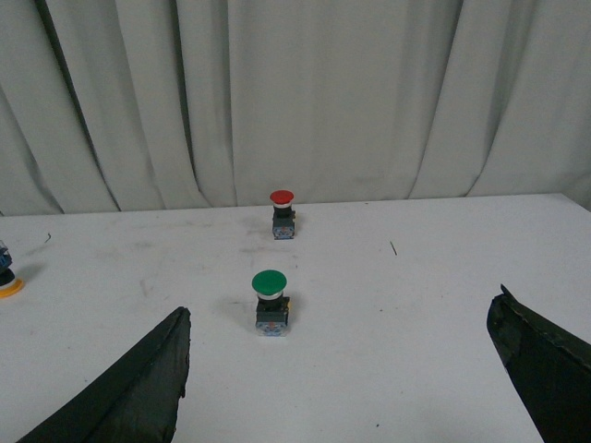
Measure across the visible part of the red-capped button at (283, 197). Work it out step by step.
Physical size ≈ 3.6 cm
Edge pixels: (270, 197), (293, 197)
Size in pixels = 293 - 270 = 23 px
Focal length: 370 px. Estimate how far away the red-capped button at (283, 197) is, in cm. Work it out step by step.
Depth = focal length · physical size / size in pixels = 370 · 3.6 / 23 = 57.9 cm
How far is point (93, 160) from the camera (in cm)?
64.9
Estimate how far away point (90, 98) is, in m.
0.58
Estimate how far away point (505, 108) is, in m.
0.61
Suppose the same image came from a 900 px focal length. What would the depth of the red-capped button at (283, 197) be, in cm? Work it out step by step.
Depth = focal length · physical size / size in pixels = 900 · 3.6 / 23 = 140.9 cm
